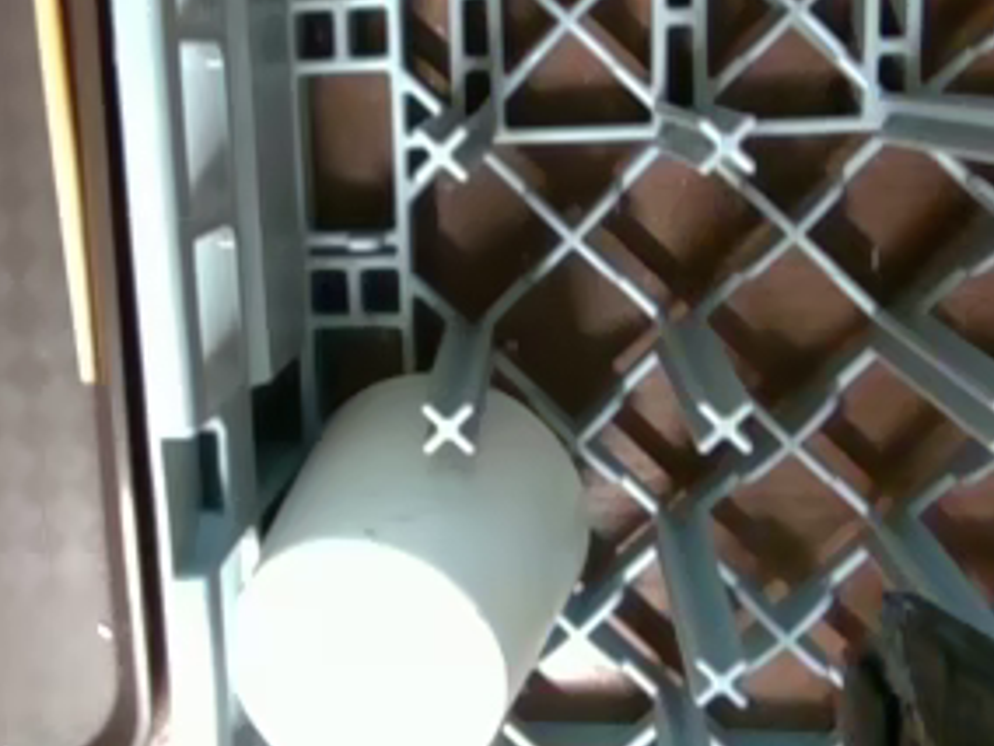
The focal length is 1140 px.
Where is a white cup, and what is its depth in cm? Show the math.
Location: (404, 597)
Endpoints: (278, 520), (538, 650)
Span in the image = √((538 − 278)² + (650 − 520)²) = 291 px
True span ≈ 6.2 cm
Distance = focal length × true span ÷ span in the image = 1140 × 6.2 ÷ 291 = 24.3 cm
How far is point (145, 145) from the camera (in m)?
0.22
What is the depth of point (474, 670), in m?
0.23
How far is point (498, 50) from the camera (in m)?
0.29
